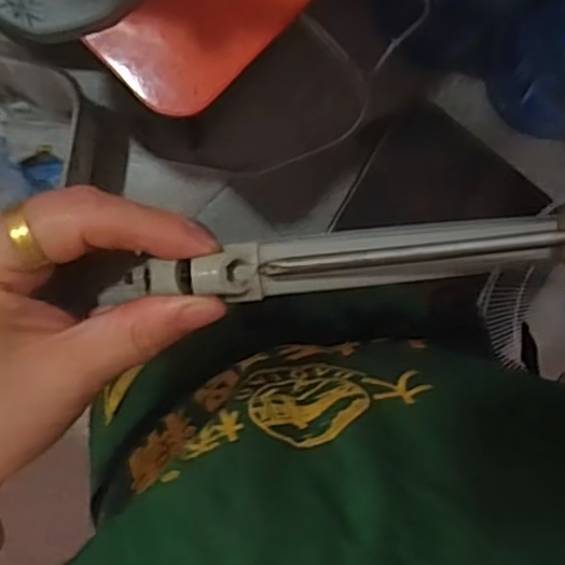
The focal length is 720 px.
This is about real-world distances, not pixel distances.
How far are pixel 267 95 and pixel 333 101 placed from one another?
115 millimetres

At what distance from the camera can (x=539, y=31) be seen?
43.68 inches

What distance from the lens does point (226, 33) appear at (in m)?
0.687

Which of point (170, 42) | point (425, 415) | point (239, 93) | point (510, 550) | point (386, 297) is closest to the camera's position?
point (510, 550)

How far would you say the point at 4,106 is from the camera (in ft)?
3.950

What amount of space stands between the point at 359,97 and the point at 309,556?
102.9 cm

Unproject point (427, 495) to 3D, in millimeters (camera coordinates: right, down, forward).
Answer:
(57, 83, 278)

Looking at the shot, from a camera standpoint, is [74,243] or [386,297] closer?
[74,243]

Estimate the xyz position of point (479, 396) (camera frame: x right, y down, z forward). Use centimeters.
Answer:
(9.8, 5.7, 35.5)

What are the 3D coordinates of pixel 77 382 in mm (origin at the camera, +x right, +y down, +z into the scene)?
(-64, 31, 225)

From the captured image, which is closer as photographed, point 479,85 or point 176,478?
point 176,478

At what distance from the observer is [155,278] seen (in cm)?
22.9

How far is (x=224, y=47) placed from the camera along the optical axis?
68.9 centimetres

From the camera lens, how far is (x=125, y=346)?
228mm

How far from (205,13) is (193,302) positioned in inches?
20.88

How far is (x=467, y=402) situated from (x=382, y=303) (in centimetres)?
15.2

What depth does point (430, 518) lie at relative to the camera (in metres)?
0.267

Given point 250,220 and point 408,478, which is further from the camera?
point 250,220

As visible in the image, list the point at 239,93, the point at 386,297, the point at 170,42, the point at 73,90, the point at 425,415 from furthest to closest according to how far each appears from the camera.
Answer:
the point at 239,93 → the point at 73,90 → the point at 170,42 → the point at 386,297 → the point at 425,415

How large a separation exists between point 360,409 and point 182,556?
0.115 meters

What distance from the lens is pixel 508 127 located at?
1.277 m

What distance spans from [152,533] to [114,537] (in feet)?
0.054

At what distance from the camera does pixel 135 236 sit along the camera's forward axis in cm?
21.7
